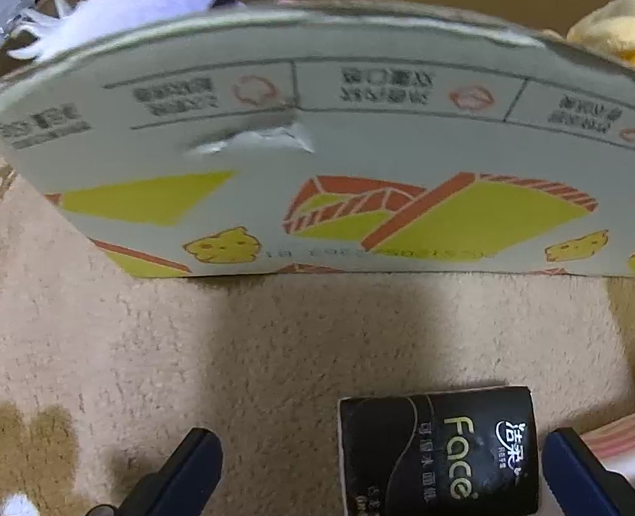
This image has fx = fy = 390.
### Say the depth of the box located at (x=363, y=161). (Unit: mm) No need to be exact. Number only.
87

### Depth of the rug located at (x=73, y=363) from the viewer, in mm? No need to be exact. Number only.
143

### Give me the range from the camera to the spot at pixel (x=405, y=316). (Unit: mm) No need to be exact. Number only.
144

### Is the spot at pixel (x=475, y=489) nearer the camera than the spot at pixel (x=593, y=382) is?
yes

